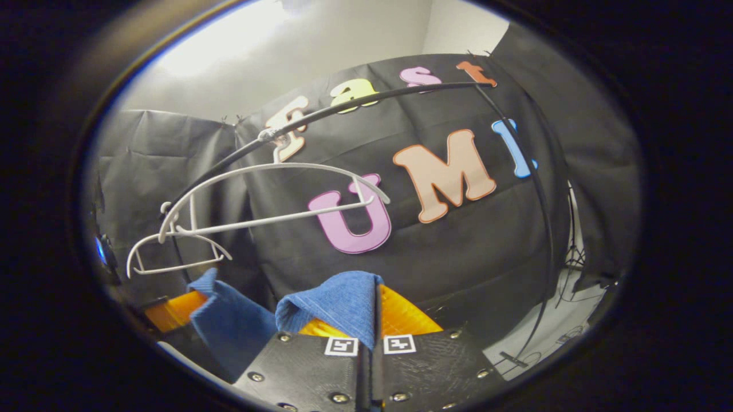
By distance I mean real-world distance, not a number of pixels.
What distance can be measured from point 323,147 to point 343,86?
1.450 ft

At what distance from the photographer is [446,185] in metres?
0.635

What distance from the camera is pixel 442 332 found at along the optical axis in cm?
6.5

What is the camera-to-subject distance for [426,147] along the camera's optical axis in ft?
2.125

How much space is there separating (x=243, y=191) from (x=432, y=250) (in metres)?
0.835

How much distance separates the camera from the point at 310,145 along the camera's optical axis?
0.754 metres

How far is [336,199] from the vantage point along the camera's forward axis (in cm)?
72.4

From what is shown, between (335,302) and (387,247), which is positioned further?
(387,247)

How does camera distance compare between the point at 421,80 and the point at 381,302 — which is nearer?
the point at 381,302

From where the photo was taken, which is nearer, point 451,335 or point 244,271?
point 451,335

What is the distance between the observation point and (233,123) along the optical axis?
2.658 ft

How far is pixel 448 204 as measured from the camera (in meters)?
0.640

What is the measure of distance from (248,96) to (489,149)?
73.82 inches

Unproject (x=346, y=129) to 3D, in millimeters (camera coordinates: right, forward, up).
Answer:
(-95, 721, 400)

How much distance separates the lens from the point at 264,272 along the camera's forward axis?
0.702 m

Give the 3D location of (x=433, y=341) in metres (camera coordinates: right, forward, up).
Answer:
(0.030, 0.060, -0.069)

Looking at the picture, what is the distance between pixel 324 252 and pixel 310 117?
23.34 inches
